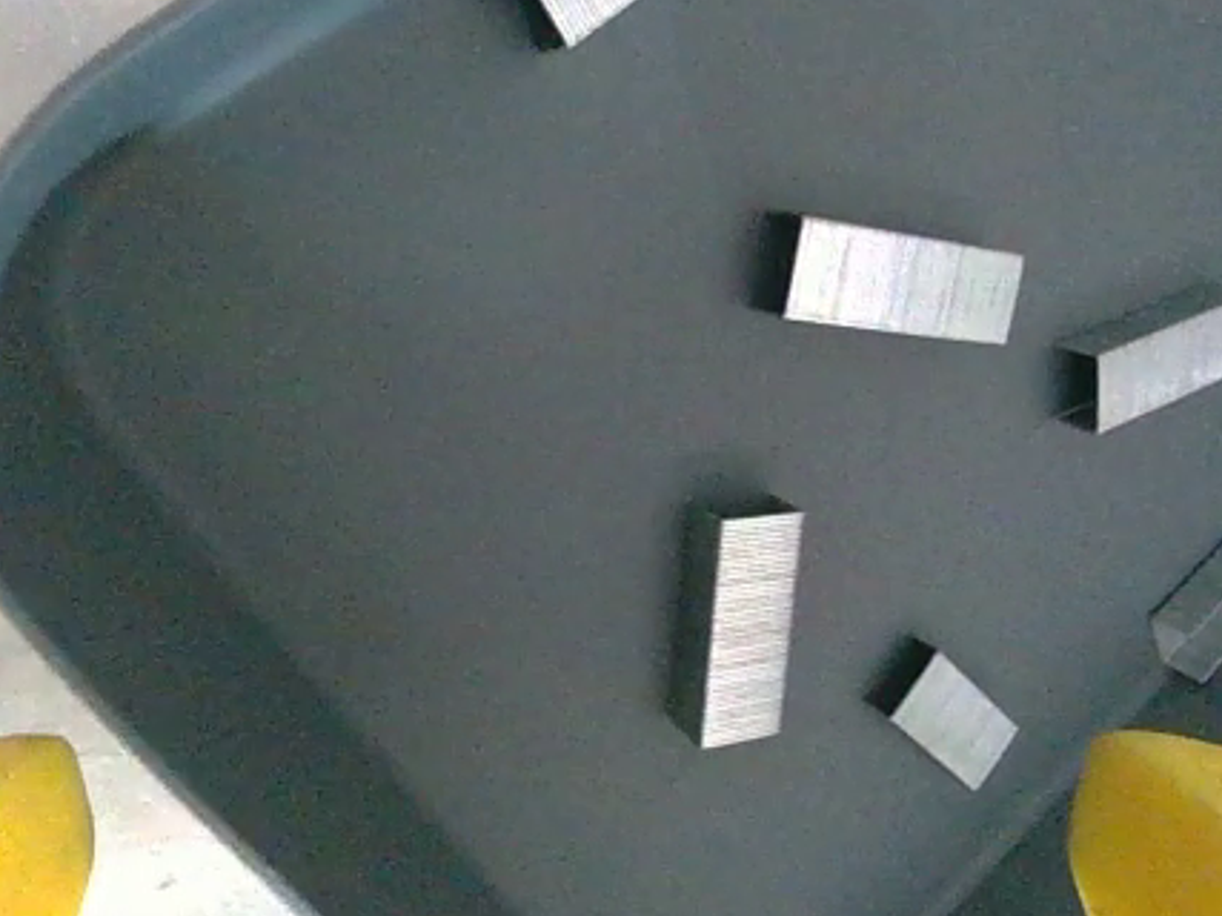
Looking at the picture, what's the actual width of the staples @ (897, 279)? about 1.2cm
I want to know how far the staples @ (897, 279) is from the camera. about 14.1cm
